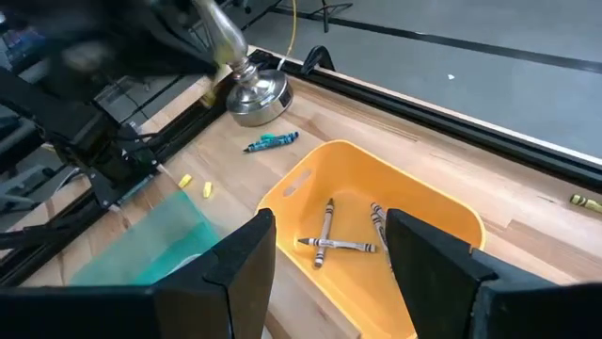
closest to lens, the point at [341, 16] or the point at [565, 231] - The point at [565, 231]
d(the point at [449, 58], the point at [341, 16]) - 109.3 centimetres
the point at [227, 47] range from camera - 48.9 centimetres
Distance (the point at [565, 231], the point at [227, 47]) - 50.0 centimetres
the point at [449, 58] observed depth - 176.5 centimetres
